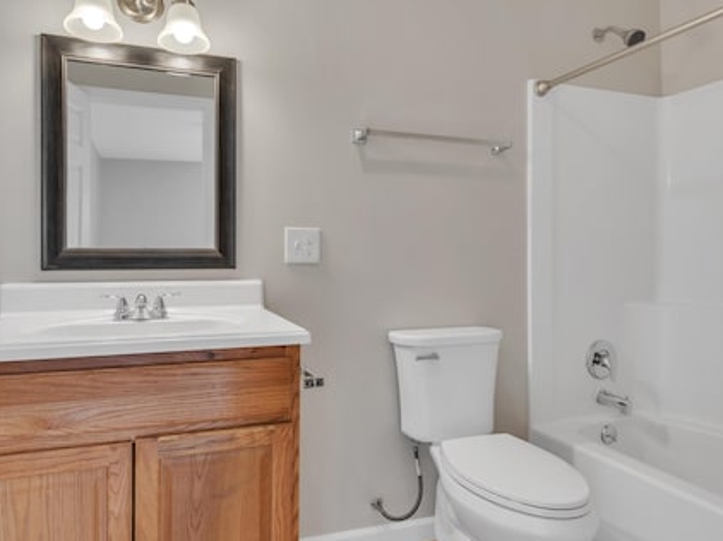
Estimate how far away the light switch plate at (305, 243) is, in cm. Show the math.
Endpoints: (283, 244), (322, 244)
True size: about 12.8 cm
Size in pixels = 322 - 283 = 39 px
Focal length: about 500 px
Depth = focal length * true size / size in pixels = 500 * 12.8 / 39 = 164.1 cm
